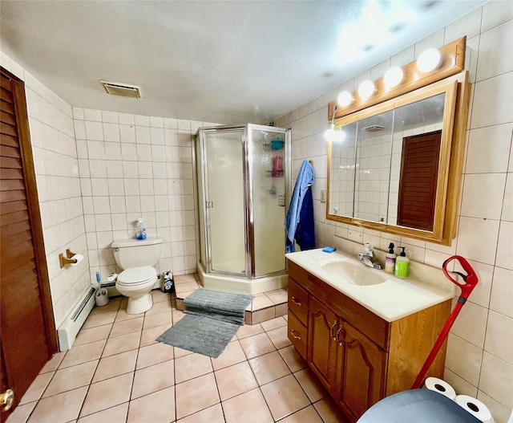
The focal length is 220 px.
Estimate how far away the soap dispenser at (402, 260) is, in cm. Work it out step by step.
Opposite edges: (403, 246), (401, 278)
Actual span ≈ 19.0 cm
Span in pixels = √((403 - 401)² + (278 - 246)²) = 32 px
Depth = focal length × actual span / span in pixels = 220 × 19.0 / 32 = 130.6 cm
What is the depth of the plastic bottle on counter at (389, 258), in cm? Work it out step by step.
Opposite edges: (392, 242), (388, 273)
Actual span ≈ 19.6 cm
Span in pixels = √((392 - 388)² + (273 - 242)²) = 31 px
Depth = focal length × actual span / span in pixels = 220 × 19.6 / 31 = 139.1 cm
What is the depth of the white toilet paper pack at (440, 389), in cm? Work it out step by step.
Opposite edges: (424, 380), (456, 394)
Actual span ≈ 17.2 cm
Span in pixels = √((456 - 424)² + (394 - 380)²) = 35 px
Depth = focal length × actual span / span in pixels = 220 × 17.2 / 35 = 108.1 cm
